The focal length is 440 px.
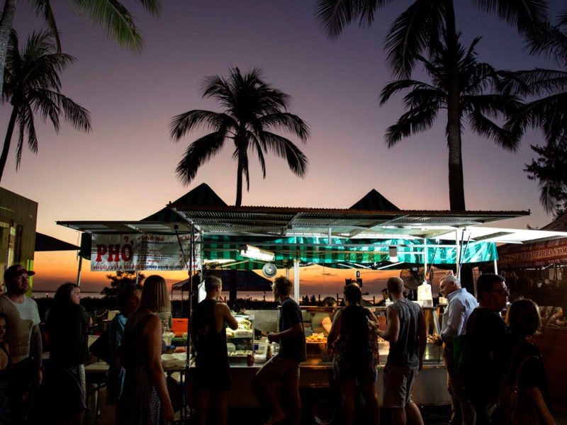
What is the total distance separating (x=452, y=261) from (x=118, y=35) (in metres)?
9.50

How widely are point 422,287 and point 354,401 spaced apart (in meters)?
3.15

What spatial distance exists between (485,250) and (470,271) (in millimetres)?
4002

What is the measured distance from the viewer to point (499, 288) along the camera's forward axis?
153 inches

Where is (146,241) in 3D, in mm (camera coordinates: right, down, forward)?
(-2495, 535, 8078)

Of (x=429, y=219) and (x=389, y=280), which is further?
(x=429, y=219)

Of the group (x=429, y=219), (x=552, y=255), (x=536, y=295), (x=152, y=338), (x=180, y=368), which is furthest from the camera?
(x=536, y=295)

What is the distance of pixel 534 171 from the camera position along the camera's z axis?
27.2 metres

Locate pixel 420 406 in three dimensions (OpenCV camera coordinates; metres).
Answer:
(2.32, 3.28, 7.50)

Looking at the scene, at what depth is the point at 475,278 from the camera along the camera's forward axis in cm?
1627

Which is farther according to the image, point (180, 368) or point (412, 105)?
point (412, 105)

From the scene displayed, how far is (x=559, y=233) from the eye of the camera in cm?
827

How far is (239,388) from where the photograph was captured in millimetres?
6676

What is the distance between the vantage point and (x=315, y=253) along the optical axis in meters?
10.6

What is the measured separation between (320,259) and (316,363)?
162 inches

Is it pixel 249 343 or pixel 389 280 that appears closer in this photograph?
pixel 389 280

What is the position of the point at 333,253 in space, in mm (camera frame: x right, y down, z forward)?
(1202, 997, 10680)

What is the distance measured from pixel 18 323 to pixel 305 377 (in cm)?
403

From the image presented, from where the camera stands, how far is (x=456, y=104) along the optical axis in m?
14.1

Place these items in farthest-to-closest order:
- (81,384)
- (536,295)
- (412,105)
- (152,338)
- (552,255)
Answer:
(412,105) → (536,295) → (552,255) → (81,384) → (152,338)

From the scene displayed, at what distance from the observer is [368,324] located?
5.82 metres

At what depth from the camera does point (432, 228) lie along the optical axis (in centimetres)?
842

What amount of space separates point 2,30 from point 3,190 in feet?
11.7
